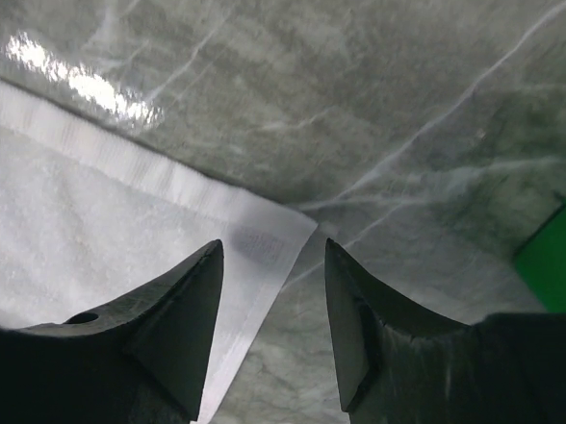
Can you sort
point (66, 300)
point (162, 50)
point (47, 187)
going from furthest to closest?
point (66, 300), point (47, 187), point (162, 50)

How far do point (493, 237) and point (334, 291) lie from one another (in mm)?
90

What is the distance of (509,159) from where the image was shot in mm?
147

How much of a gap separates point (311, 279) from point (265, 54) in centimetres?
9.9

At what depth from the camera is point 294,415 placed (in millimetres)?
221

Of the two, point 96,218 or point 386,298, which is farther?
point 96,218

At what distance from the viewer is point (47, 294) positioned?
0.584 feet

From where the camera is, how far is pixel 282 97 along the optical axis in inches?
5.35

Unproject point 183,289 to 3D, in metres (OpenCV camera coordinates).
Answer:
(-0.025, 0.020, 0.096)

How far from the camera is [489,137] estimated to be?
14.3cm

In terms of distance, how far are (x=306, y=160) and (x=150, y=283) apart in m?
0.075

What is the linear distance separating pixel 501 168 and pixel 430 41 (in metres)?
0.059

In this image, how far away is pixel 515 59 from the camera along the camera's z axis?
13.0 centimetres

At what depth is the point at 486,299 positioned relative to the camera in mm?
180

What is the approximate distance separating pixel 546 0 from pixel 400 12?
0.048 meters

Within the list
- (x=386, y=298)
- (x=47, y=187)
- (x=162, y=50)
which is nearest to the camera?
(x=386, y=298)

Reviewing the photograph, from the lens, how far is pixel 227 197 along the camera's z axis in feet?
0.507

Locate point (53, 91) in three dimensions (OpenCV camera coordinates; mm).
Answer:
(-83, -43, 135)

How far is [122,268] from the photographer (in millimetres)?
171

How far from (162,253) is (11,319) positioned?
0.292 ft

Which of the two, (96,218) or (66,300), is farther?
(66,300)

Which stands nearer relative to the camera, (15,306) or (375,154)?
(375,154)

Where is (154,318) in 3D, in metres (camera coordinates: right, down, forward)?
(-0.026, 0.021, 0.076)
